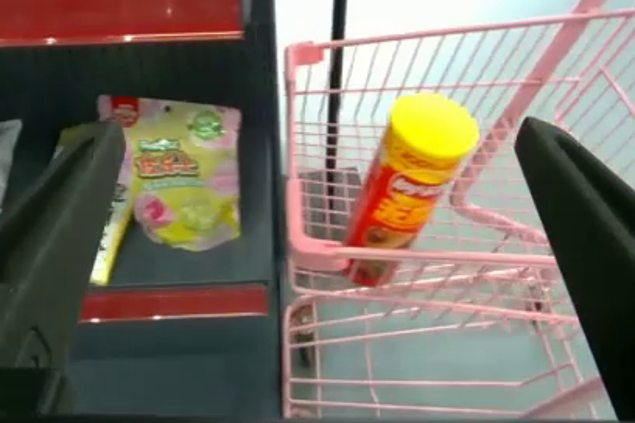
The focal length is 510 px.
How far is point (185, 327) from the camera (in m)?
1.006
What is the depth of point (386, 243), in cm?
47.8
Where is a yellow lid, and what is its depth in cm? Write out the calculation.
Position in the image: (433, 123)
Edge pixels: (391, 126), (477, 126)
Size in the image = 477 − 391 = 86 px
Physical size ≈ 7.1 cm
Distance = focal length × physical size ÷ size in the image = 510 × 7.1 ÷ 86 = 42.1 cm
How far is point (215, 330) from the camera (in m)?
1.001
